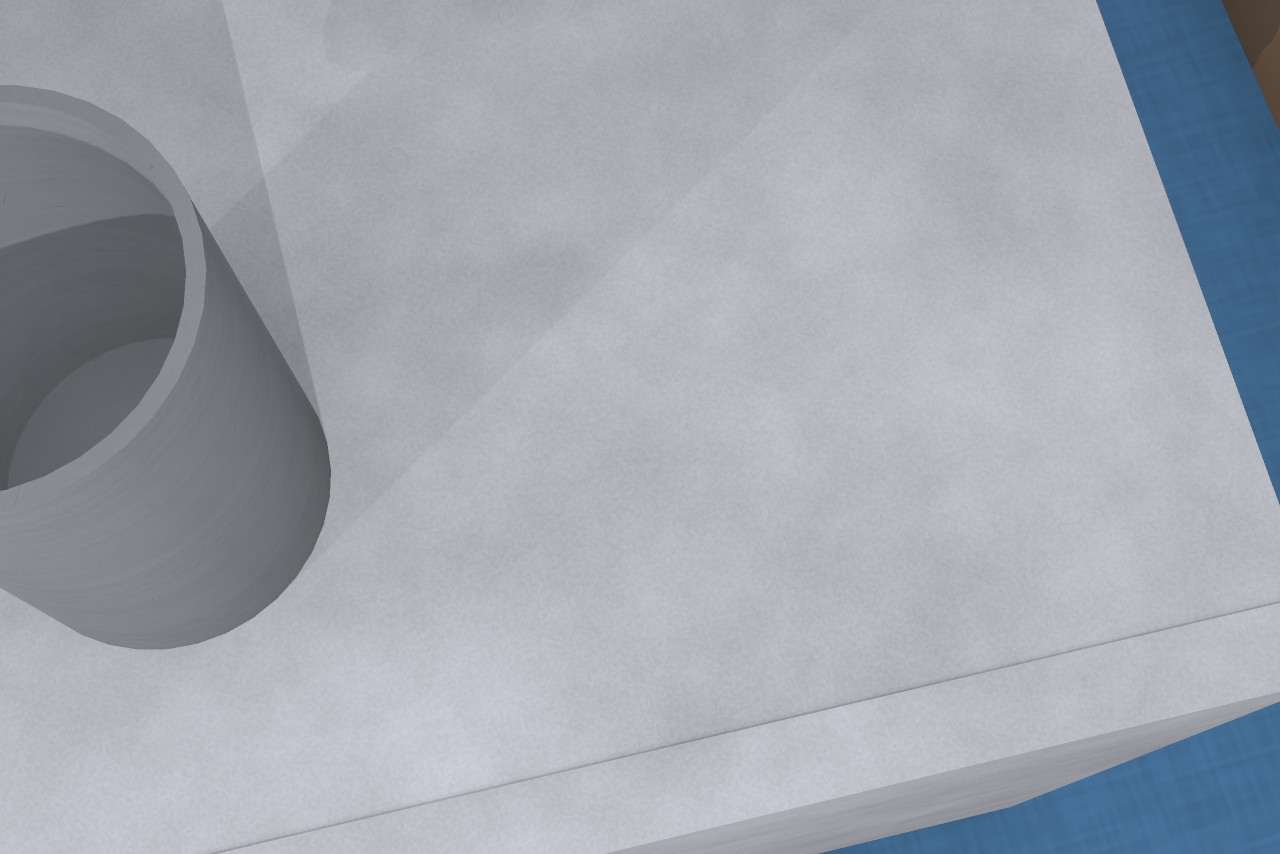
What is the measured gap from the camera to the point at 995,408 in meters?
0.35

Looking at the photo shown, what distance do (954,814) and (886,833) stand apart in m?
0.03

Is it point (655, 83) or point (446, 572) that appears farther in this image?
point (655, 83)

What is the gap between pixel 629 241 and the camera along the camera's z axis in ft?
1.19

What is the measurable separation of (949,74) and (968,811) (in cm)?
29.2

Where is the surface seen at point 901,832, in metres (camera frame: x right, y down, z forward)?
(0.098, 0.152, 0.616)

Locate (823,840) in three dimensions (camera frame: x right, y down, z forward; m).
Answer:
(0.058, 0.130, 0.515)

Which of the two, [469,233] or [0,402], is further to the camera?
[469,233]

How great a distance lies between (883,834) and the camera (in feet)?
1.94

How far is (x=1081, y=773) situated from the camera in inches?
19.20

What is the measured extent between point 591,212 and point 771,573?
0.09 metres

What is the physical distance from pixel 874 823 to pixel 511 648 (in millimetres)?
190

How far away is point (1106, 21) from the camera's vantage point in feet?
2.42

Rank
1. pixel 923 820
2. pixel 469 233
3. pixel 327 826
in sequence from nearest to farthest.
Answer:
pixel 327 826, pixel 469 233, pixel 923 820

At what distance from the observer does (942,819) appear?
0.59 metres

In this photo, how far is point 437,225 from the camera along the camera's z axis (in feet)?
1.19

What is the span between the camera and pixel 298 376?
1.158ft

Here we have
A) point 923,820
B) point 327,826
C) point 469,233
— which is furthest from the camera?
point 923,820

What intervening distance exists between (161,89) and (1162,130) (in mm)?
486

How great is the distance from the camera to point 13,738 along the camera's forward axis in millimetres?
329

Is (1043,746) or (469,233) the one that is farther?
(469,233)

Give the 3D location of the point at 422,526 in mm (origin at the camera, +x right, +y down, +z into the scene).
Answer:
(-45, 21, 343)

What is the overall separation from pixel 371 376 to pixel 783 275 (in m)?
0.09
